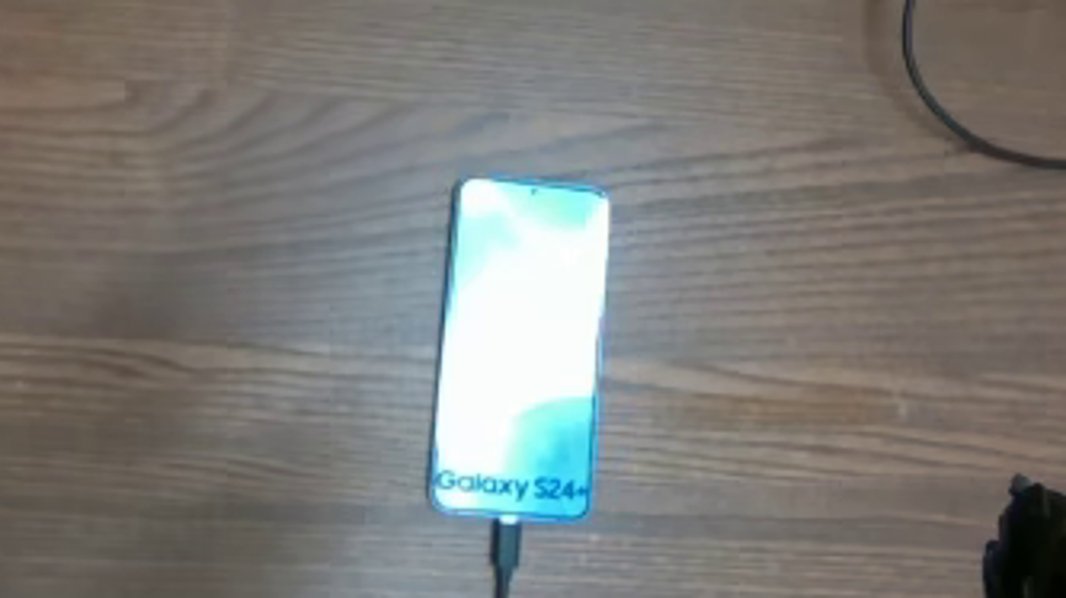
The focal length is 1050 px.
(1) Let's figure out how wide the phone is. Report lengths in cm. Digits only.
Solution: 7.5
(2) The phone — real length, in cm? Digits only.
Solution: 15.6
